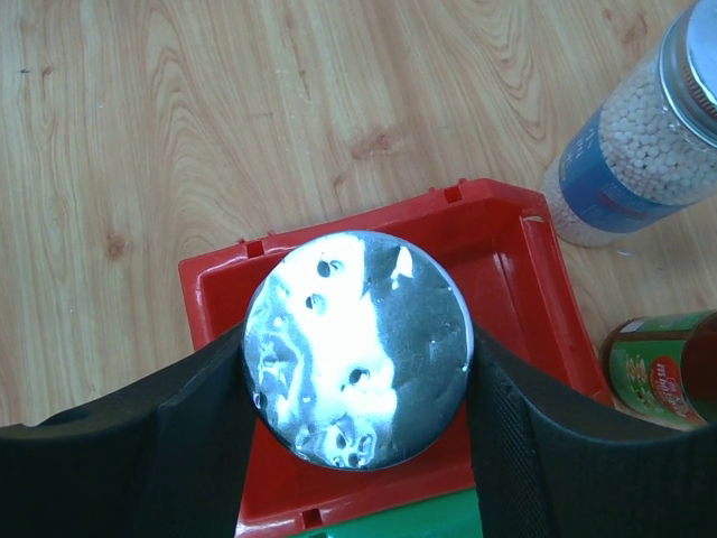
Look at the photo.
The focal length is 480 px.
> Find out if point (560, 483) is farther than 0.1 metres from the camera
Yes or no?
no
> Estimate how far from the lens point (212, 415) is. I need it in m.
around 0.104 metres
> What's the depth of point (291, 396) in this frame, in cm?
around 11.2 centimetres
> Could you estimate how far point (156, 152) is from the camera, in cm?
around 30.6 centimetres
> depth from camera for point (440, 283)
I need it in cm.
around 11.6 centimetres
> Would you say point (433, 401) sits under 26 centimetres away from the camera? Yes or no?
yes
